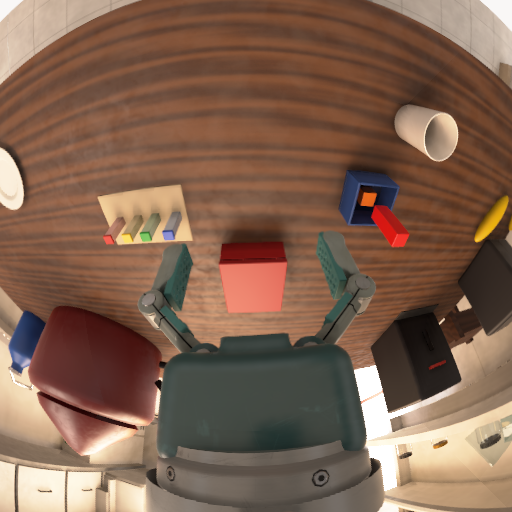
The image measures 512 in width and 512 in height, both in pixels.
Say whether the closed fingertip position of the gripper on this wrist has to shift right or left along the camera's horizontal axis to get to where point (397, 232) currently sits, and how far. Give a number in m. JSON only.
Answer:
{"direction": "right", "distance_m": 0.224}

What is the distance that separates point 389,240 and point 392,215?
5.1 centimetres

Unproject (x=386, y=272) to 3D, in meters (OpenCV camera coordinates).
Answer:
(0.411, 0.052, 0.618)

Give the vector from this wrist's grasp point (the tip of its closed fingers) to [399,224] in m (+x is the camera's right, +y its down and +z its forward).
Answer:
(0.241, -0.048, 0.196)

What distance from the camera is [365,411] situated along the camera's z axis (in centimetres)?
287.6

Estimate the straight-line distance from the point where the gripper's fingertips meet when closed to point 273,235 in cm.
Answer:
39.0

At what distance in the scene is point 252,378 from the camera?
0.052 m

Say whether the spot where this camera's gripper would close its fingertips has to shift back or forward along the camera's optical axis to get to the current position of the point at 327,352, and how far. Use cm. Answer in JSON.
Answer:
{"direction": "back", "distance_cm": 6.5}

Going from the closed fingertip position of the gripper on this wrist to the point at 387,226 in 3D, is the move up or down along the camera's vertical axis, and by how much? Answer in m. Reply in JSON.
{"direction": "up", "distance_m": 0.044}

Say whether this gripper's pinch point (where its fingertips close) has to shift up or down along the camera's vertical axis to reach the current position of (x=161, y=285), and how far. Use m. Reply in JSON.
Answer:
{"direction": "down", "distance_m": 0.018}

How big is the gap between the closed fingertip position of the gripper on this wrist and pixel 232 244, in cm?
39.5

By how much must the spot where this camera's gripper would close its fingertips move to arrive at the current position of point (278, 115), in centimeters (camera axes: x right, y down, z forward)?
(4.0, -23.4, 20.5)

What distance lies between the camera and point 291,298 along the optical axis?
2.221ft

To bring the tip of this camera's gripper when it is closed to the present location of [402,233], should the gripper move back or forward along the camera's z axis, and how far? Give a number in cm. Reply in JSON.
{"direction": "forward", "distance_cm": 17.8}

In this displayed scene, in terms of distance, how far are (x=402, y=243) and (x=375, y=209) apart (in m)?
0.083

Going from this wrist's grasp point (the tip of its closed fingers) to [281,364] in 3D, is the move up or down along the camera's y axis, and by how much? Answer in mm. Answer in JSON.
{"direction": "down", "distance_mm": 34}

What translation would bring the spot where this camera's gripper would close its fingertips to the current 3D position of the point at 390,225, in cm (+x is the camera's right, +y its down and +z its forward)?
(22.1, -4.5, 19.6)

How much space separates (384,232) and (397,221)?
31mm

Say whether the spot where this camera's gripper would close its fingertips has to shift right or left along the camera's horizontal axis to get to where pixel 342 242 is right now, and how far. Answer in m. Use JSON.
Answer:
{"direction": "right", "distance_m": 0.045}

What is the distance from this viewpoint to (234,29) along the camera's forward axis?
0.216 m
